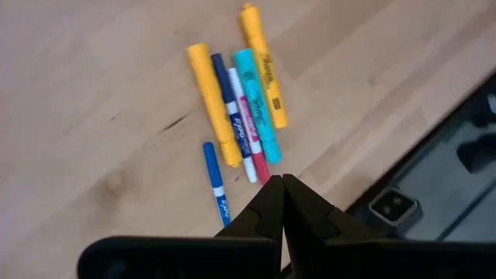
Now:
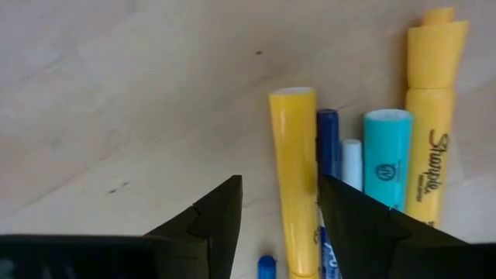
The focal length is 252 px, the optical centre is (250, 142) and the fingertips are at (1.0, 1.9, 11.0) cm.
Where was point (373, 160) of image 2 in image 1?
[241, 72]
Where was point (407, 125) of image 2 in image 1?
[249, 52]
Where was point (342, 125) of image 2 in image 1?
[224, 60]
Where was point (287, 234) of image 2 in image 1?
[213, 121]
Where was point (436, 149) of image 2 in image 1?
[265, 61]
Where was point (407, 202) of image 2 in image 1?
[263, 90]
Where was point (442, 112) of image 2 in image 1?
[260, 44]
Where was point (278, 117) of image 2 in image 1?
[192, 58]
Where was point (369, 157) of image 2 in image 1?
[239, 71]
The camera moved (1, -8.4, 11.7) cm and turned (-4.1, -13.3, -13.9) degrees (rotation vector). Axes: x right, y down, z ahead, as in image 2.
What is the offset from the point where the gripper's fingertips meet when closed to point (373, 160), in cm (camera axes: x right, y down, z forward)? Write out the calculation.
In image 1: (241, 72)
Lens distortion: small
Without the rotation = (241, 72) rotated by (4.1, 13.3, 13.9) degrees = (321, 57)
Parallax in y = 57 - 160 = -103 px
Pixels from centre = 57 - 142 = -85 px
Depth = (focal length * move down - pixels from centre * move ahead) / parallax = (252 * (-8.4) - (-85) * 11.7) / (-103) = (-2116.8 - (-994.5)) / (-103) = -1122.3 / (-103) = 10.9 cm
Right of the camera = (x - centre x) * depth / focal length = (373 - 250) * 10.9 / 252 = 5.3 cm
Down from the camera = (y - centre y) * depth / focal length = (160 - 142) * 10.9 / 252 = 0.8 cm
Offset = (right, down, depth) - fingertips = (5.3, 0.8, 10.9) - (1.0, 1.9, 11.0) = (4.3, -1.1, -0.1) cm
Between the fingers? maybe
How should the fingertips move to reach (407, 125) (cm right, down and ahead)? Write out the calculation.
In image 1: (249, 52)
Lens distortion: small
Without the rotation = (249, 52) rotated by (4.1, 13.3, 13.9) degrees = (335, 37)
Parallax in y = 37 - 125 = -88 px
Pixels from centre = 37 - 142 = -105 px
Depth = (focal length * move down - pixels from centre * move ahead) / parallax = (252 * (-8.4) - (-105) * 11.7) / (-88) = (-2116.8 - (-1228.5)) / (-88) = -888.3 / (-88) = 10.1 cm
Right of the camera = (x - centre x) * depth / focal length = (407 - 250) * 10.1 / 252 = 6.3 cm
Down from the camera = (y - centre y) * depth / focal length = (125 - 142) * 10.1 / 252 = -0.7 cm
Offset = (right, down, depth) - fingertips = (6.3, -0.7, 10.1) - (1.0, 1.9, 11.0) = (5.3, -2.6, -0.9) cm
Between the fingers? no
